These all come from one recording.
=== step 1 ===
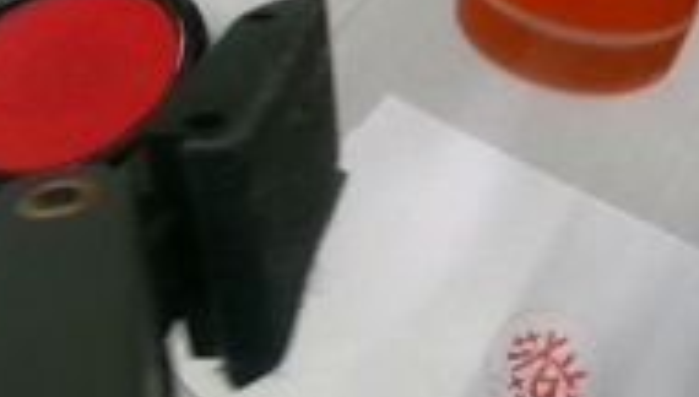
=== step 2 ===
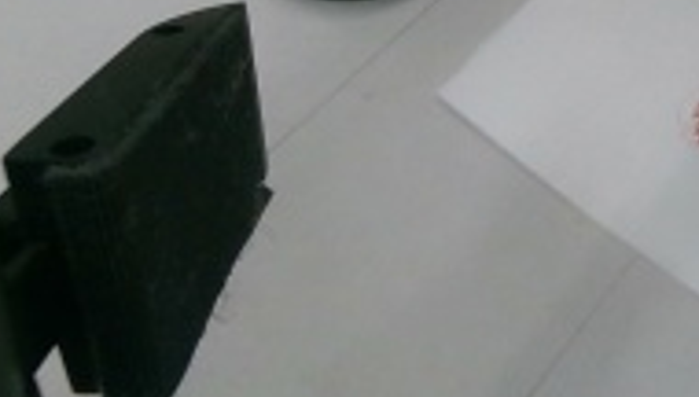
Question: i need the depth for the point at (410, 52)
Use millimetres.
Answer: 223

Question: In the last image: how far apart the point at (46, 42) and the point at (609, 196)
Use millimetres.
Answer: 167

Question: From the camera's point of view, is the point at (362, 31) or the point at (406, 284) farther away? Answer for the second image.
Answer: point at (362, 31)

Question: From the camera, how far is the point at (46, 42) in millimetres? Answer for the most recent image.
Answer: 246

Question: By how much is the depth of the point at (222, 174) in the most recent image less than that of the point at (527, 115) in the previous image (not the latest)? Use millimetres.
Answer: 82

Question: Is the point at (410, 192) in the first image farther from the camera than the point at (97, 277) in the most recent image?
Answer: Yep.

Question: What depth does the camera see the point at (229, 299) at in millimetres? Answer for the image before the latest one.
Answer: 84

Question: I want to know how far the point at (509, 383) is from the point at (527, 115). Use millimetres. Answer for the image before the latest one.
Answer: 63

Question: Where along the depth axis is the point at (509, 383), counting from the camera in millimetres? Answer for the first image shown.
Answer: 155

